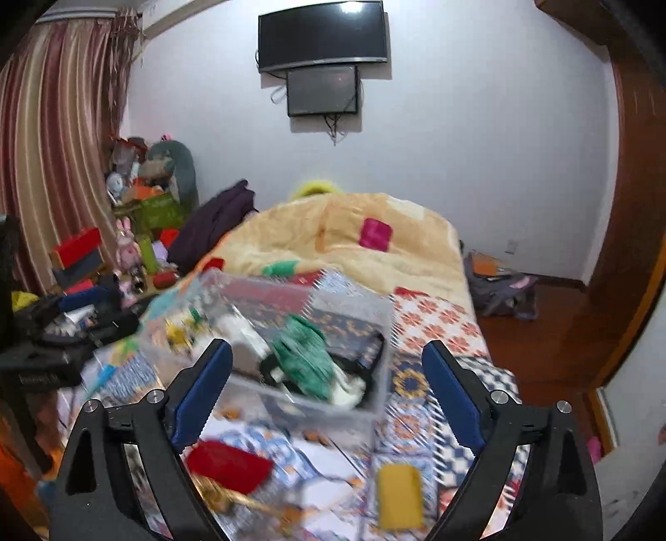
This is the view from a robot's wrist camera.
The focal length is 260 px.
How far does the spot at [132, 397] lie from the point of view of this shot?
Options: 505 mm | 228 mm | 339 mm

228 mm

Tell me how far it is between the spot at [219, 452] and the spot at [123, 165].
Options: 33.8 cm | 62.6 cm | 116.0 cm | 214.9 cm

214.9 cm

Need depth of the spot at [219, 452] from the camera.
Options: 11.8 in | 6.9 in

6.9 in

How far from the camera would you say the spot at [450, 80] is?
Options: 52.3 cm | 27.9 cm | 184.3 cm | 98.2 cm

98.2 cm

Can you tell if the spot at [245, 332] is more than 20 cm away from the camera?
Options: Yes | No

Yes

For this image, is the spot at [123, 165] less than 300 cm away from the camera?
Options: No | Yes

Yes

